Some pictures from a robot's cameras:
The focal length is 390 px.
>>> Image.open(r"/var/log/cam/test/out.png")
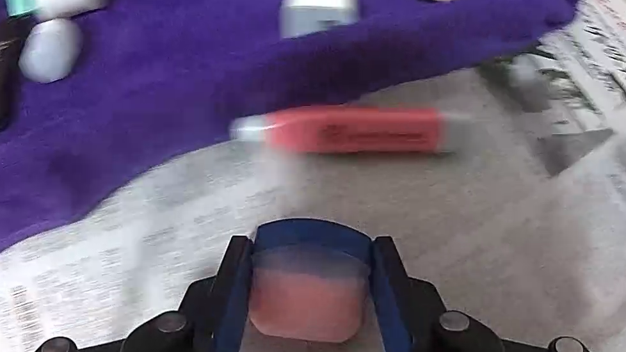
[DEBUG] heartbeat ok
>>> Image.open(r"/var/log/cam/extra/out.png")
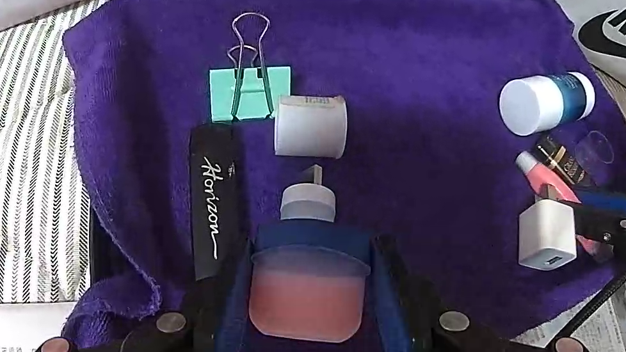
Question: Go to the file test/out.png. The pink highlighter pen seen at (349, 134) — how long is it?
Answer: approximately 87 mm

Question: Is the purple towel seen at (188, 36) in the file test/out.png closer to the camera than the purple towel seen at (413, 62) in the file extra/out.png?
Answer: yes

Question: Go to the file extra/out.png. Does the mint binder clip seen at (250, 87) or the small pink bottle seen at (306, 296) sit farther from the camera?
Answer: the mint binder clip

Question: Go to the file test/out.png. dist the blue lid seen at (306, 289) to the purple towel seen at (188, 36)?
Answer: approximately 127 mm

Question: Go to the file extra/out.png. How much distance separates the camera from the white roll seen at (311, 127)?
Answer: approximately 176 mm

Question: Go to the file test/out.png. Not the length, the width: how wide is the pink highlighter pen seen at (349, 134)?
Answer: approximately 17 mm

